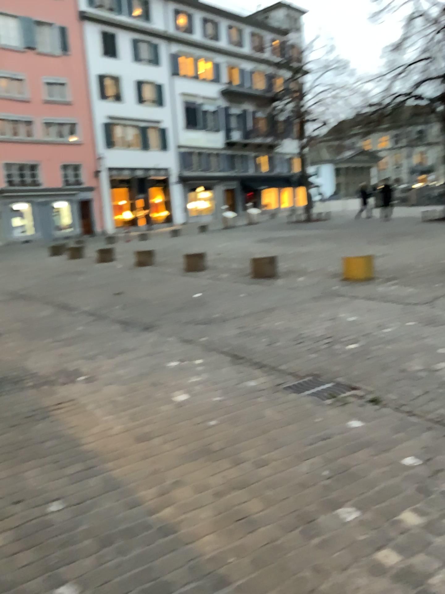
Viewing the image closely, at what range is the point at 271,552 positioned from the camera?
201 cm

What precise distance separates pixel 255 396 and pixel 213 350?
124 cm

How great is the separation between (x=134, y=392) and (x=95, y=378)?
1.74ft

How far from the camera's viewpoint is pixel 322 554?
6.49 feet

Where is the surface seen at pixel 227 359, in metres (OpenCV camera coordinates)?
(0.05, 0.66, 4.72)

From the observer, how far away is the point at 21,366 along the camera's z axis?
4656 millimetres

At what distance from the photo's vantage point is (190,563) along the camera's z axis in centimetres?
195

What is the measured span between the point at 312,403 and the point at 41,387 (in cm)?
222

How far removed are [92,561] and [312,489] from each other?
1.08m

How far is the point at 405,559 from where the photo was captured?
193 cm

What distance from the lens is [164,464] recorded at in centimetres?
280

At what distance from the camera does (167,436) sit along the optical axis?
10.3 ft

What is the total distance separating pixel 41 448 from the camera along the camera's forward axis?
3068 millimetres

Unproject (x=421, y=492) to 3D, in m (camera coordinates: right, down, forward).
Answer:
(0.96, 0.96, 2.37)

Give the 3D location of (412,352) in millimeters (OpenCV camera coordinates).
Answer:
(1727, 562, 4480)

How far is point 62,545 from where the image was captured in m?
2.13

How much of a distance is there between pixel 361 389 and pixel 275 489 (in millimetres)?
1544
